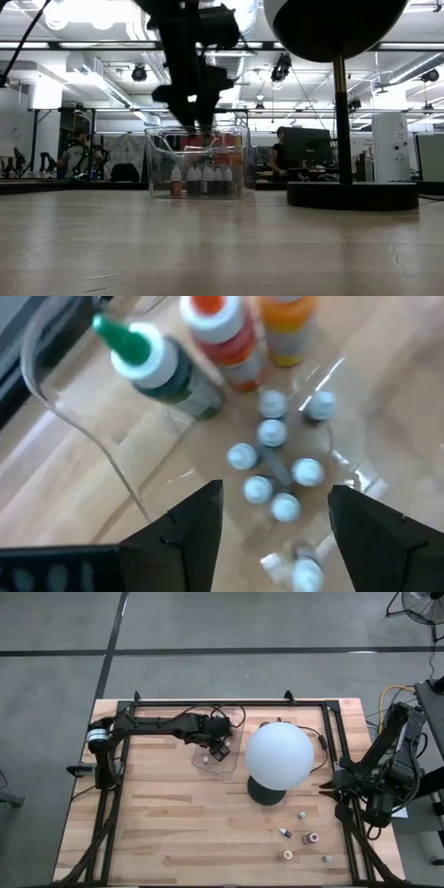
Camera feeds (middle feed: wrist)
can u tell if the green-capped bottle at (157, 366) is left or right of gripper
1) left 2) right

1

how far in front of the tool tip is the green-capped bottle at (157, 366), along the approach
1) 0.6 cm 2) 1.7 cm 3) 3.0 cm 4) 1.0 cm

3

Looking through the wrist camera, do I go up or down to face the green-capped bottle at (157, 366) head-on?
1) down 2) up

2

